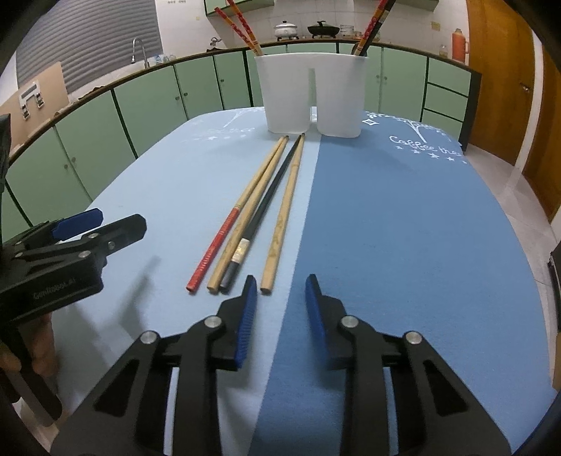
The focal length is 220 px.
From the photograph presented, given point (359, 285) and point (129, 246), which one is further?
point (129, 246)

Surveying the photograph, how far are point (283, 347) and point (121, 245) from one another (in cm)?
11.8

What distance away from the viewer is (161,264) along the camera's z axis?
0.147m

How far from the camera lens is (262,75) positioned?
0.235 m

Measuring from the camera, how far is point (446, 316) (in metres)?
0.098

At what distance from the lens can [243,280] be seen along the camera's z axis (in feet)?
0.441

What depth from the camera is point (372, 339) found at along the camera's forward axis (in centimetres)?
6.5

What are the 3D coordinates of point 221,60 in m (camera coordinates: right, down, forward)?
(-0.526, -1.494, 1.404)

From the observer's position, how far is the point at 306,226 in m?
0.163

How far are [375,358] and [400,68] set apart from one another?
6.088 ft

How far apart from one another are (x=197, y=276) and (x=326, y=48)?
1.926m

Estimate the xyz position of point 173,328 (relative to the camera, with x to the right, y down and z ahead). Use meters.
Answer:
(-0.067, 0.062, 0.112)

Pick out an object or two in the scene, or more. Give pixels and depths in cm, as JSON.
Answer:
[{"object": "white two-compartment holder", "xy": [340, 96], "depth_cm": 23.3}, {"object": "darker blue mat", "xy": [403, 227], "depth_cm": 15.3}]

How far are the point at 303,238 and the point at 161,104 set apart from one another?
1560mm

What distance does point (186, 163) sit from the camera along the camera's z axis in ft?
0.859

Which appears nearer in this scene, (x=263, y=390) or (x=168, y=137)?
(x=263, y=390)

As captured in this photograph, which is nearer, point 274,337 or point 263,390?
point 263,390

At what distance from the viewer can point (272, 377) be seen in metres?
0.091
